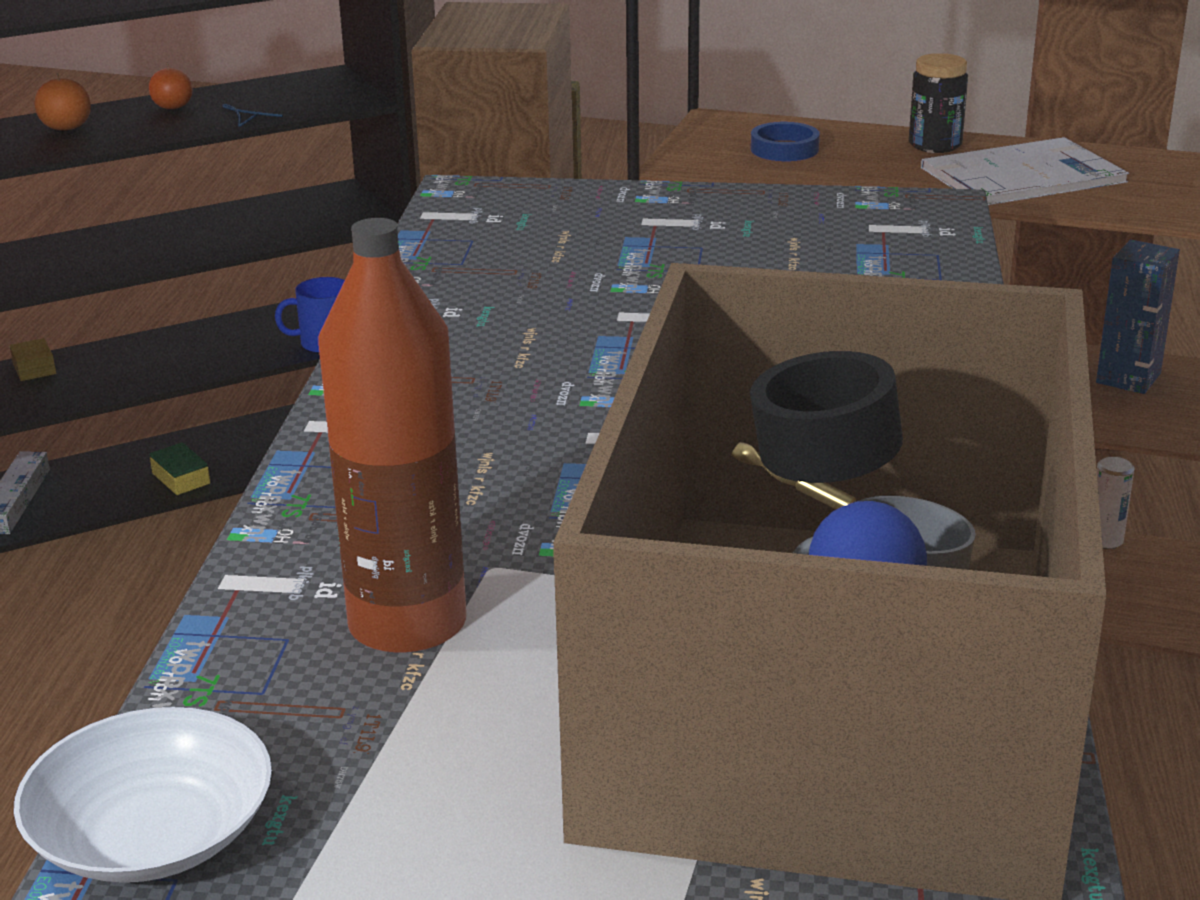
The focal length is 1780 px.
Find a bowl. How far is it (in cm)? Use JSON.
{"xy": [143, 793], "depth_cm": 114.4}
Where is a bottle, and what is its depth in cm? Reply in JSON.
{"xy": [393, 451], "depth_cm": 120.0}
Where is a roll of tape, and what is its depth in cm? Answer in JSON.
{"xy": [830, 432], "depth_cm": 114.7}
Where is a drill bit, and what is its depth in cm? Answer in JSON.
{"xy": [808, 488], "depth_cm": 119.7}
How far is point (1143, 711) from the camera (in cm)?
233.9
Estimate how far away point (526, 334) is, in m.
1.74
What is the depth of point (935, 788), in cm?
102.4
